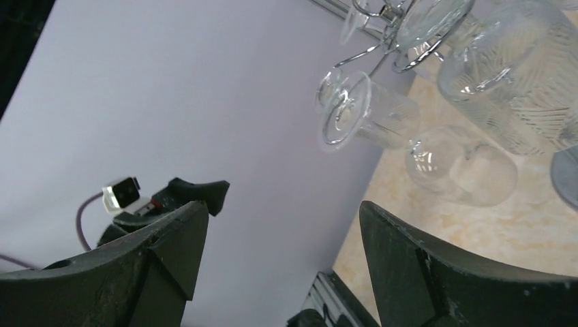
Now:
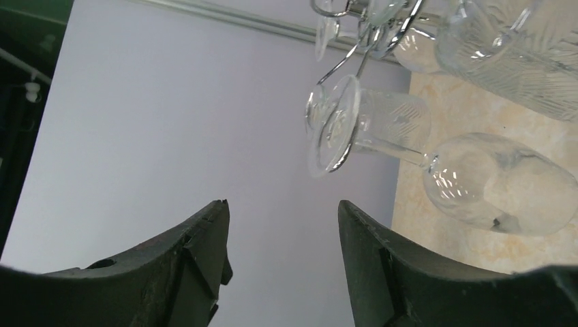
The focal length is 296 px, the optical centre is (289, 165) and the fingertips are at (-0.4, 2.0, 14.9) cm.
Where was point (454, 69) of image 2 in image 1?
[446, 94]
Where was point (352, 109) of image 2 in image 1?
[363, 103]
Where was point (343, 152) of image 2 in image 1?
[349, 135]
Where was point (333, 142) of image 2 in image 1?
[342, 125]
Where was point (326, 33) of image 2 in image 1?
[356, 21]
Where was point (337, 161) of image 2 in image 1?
[342, 141]
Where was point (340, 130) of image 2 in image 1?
[350, 116]
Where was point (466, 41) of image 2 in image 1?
[461, 77]
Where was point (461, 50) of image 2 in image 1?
[456, 81]
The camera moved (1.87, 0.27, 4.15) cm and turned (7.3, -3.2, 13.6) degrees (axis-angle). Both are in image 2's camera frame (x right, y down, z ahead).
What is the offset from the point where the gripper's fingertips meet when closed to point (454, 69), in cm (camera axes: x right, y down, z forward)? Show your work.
Same point in image 1: (446, 94)
Lens distortion: small
Without the rotation = (446, 94) rotated by (-7.3, 3.2, -13.6) degrees = (446, 95)
Shift in y = 95 - 69 = 26 px
Pixels from centre = 95 - 165 = -70 px
Depth = (focal length * move down - pixels from centre * move ahead) / shift = (296 * 0.27 - (-70) * 4.15) / 26 = (79.92 - (-290.5)) / 26 = 370.42 / 26 = 14.2 cm
Right of the camera: about 8.1 cm
Down from the camera: about -4.7 cm
From the fingertips = (right, down, depth) - fingertips = (8.1, -4.7, 14.2) - (-0.4, 2.0, 14.9) = (8.5, -6.7, -0.7) cm
Between the fingers? no
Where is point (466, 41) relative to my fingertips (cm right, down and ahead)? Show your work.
Same point in image 1: (461, 77)
Lens distortion: small
Without the rotation = (461, 77) rotated by (-7.3, 3.2, -13.6) degrees = (455, 75)
Shift in y = 75 - 41 = 34 px
Pixels from centre = 75 - 165 = -90 px
Depth = (focal length * move down - pixels from centre * move ahead) / shift = (296 * 0.27 - (-90) * 4.15) / 34 = (79.92 - (-373.5)) / 34 = 453.42 / 34 = 13.3 cm
Right of the camera = (x - centre x) * depth / focal length = (466 - 289) * 13.3 / 296 = 8.0 cm
Down from the camera = (y - centre y) * depth / focal length = (41 - 165) * 13.3 / 296 = -5.6 cm
From the fingertips = (right, down, depth) - fingertips = (8.0, -5.6, 13.3) - (-0.4, 2.0, 14.9) = (8.4, -7.6, -1.6) cm
Between the fingers? no
